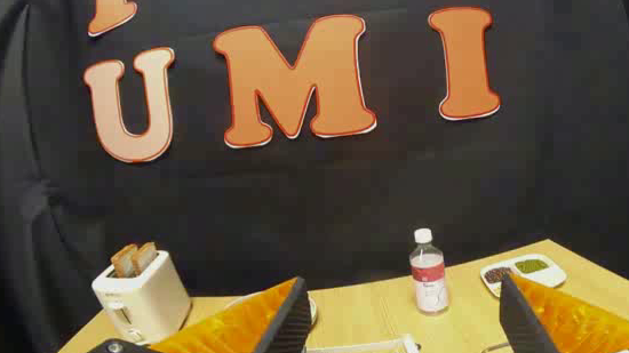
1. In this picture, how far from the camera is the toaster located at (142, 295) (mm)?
557 mm
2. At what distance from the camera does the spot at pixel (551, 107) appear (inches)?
29.4 in
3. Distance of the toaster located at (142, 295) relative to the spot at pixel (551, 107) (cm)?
97.1 cm
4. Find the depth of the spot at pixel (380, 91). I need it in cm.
77.4 cm
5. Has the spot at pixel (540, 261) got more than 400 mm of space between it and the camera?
yes
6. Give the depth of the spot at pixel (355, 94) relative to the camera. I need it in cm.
77.9 cm
